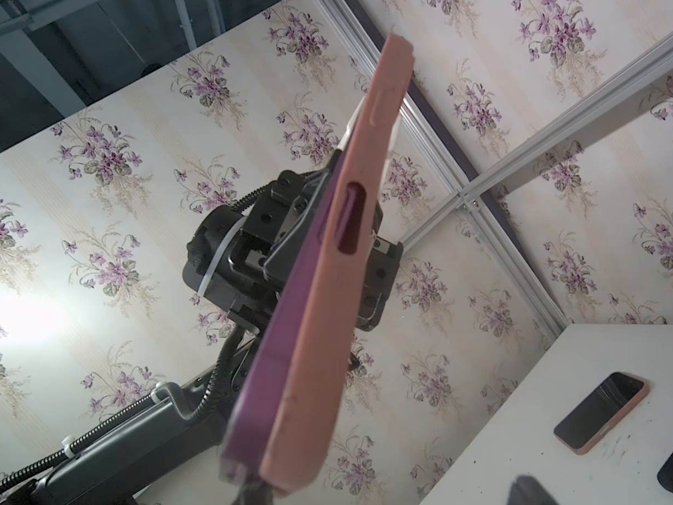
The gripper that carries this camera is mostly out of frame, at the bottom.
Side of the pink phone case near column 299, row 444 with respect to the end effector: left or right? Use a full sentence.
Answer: The side of the gripper that the pink phone case near column 299, row 444 is on is the left.
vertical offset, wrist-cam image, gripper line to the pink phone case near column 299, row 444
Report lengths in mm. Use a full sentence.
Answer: In the eye-in-hand camera, the up/down gap between the gripper's aim and the pink phone case near column 299, row 444 is 36 millimeters up.
